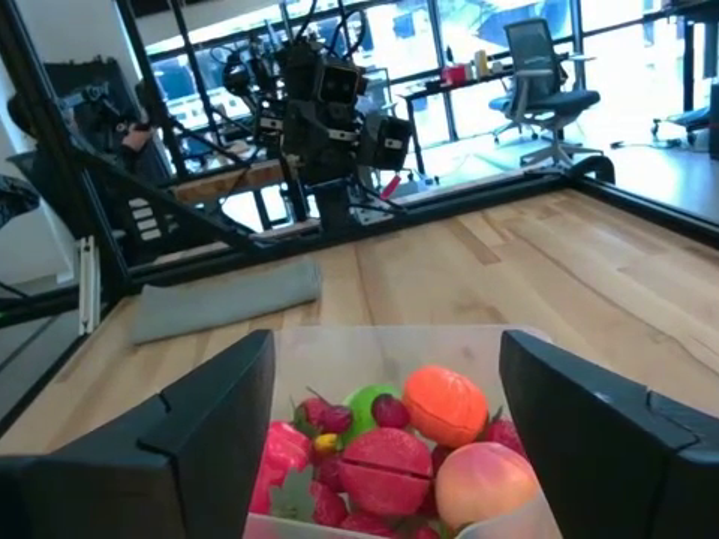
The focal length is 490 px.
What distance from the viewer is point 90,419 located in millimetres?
446

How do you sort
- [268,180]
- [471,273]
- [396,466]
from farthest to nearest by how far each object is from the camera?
[268,180]
[471,273]
[396,466]

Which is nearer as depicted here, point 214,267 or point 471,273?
point 471,273

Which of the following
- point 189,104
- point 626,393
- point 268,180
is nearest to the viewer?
point 626,393

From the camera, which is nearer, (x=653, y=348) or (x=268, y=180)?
(x=653, y=348)

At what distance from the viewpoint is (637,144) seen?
3.768m

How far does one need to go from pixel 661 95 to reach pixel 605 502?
4.480m

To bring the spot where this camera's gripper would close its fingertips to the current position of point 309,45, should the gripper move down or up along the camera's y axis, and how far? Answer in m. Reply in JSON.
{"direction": "up", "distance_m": 0.279}

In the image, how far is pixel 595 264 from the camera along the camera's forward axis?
516 millimetres

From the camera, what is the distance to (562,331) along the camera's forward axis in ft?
1.375

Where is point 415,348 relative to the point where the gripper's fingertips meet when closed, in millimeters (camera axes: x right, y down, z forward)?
(33, 41, 261)

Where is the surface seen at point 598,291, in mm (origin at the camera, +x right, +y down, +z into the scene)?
(227, 21, 466)

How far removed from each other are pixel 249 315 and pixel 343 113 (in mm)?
263

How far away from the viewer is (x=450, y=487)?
9.71 inches

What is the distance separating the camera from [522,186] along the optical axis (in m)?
0.777

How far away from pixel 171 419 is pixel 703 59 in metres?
4.433

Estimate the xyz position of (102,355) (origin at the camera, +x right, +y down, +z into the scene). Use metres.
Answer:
(-0.304, 0.102, 0.573)

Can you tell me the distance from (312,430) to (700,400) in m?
0.250

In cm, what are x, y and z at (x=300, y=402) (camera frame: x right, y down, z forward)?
(-4.6, 10.4, 38.4)

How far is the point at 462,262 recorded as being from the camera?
594 mm

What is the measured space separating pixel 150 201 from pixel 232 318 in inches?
11.49

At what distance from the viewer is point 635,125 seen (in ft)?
12.410

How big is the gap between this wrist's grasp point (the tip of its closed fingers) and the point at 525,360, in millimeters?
27

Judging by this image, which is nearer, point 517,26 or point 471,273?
point 471,273

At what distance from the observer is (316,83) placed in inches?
22.13

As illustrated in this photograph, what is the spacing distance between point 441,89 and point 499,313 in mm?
3720

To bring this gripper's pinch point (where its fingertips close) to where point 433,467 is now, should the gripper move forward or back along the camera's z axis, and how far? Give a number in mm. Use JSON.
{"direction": "forward", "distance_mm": 162}
